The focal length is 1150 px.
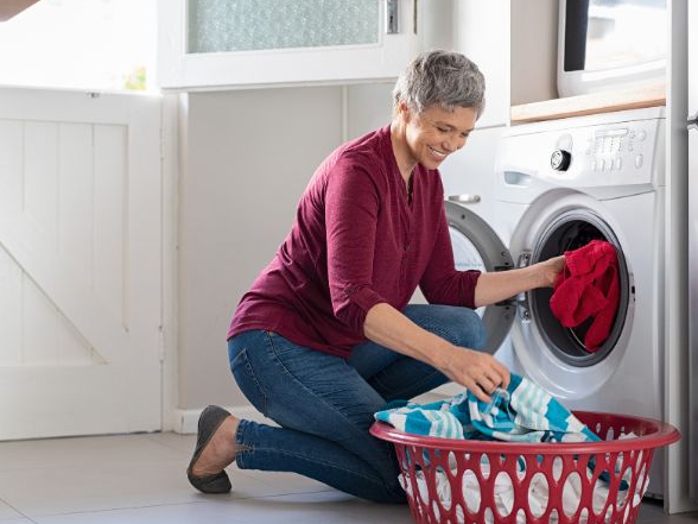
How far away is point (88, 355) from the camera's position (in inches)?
126

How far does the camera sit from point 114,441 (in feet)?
10.2

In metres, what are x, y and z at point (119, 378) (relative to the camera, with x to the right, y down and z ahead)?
(-0.64, 0.33, 3.23)

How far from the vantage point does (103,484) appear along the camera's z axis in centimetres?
253

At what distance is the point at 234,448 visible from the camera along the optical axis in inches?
91.6

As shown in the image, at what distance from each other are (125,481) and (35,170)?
3.28ft

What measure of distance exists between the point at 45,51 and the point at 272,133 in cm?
73

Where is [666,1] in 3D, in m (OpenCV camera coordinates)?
(0.66, -0.54, 2.38)

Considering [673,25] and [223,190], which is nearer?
[673,25]

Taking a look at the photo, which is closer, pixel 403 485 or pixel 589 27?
pixel 403 485

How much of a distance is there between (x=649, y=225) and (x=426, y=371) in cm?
55

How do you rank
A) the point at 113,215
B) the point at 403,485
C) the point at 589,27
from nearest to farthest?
the point at 403,485, the point at 589,27, the point at 113,215

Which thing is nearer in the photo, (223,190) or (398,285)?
(398,285)

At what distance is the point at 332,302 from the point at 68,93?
1.46 metres

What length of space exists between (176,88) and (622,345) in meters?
1.44

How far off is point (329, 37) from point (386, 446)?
4.07ft

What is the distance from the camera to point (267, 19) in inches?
121

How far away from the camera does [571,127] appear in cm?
240

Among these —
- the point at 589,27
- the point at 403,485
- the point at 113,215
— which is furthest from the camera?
the point at 113,215

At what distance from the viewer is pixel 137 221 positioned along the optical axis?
3228 millimetres

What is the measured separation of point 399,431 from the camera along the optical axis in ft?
6.34

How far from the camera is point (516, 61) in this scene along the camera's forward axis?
275 cm

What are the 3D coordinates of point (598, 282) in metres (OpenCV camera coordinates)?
(0.49, 0.04, 2.26)
